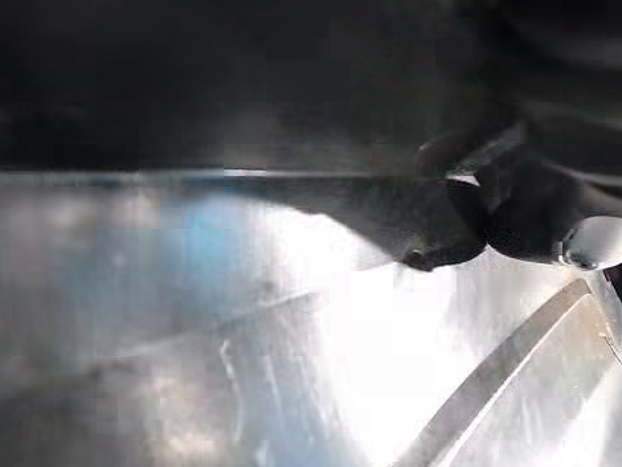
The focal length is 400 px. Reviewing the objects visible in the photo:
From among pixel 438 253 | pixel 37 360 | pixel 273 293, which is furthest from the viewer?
pixel 438 253

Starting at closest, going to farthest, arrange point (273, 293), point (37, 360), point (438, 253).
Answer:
point (37, 360)
point (273, 293)
point (438, 253)

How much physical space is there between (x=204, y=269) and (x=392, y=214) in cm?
4.2

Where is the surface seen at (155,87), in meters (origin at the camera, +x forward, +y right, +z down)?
(0.053, -0.019, -0.017)

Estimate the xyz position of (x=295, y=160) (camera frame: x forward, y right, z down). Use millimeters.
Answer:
(70, -2, -12)

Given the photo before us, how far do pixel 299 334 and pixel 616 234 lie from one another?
0.07m

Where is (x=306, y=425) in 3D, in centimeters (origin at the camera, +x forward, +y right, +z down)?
(6.9, -0.1, 3.4)

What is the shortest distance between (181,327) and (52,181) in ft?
0.09

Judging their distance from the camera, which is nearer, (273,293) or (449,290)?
(273,293)

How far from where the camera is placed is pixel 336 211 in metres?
0.08

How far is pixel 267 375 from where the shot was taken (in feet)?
0.23

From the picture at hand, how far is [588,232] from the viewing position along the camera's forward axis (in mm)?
76

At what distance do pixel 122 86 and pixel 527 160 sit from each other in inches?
2.79

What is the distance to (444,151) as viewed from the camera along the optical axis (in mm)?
81

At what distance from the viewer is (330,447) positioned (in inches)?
2.74

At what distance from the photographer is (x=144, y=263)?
61 millimetres

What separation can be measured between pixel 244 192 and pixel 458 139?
0.04 m

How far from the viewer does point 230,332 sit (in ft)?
0.23

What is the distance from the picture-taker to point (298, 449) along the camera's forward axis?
0.07 m

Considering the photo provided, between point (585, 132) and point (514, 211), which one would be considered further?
point (514, 211)

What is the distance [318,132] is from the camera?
6.5 centimetres

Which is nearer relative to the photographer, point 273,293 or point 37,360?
point 37,360
